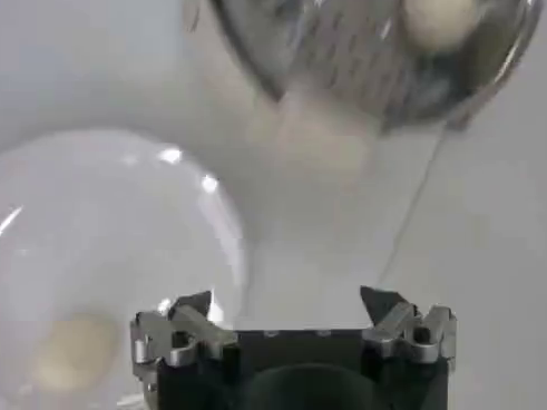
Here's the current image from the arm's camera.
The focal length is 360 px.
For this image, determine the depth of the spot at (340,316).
0.529 meters
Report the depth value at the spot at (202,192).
0.414 meters
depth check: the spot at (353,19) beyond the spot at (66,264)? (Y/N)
N
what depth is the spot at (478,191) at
0.585 meters
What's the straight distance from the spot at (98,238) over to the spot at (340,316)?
0.343 meters
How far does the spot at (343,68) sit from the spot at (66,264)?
0.346 meters
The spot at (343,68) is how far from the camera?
0.332 meters
